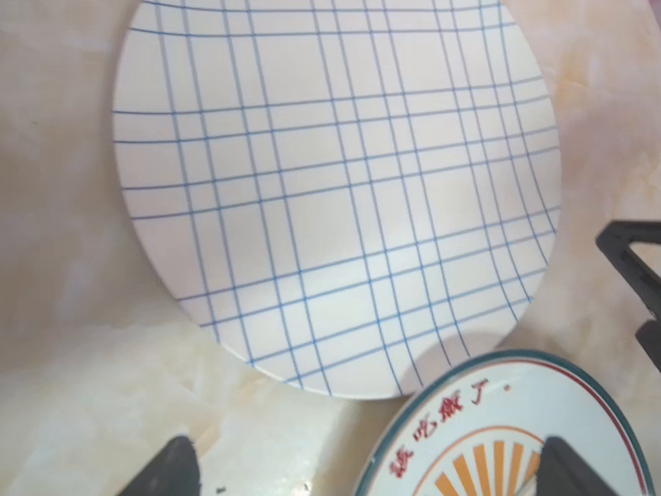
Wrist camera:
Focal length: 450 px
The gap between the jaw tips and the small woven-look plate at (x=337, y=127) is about 17 centimetres.
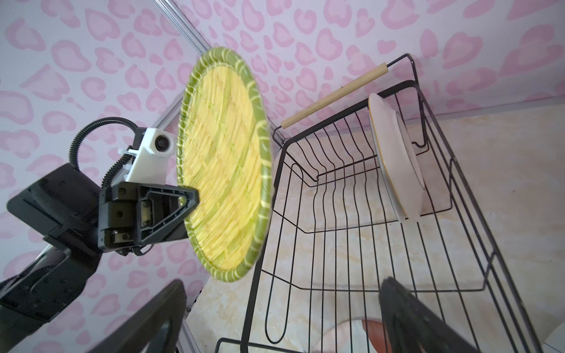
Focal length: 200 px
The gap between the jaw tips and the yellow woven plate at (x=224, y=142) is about 12 centimetres.
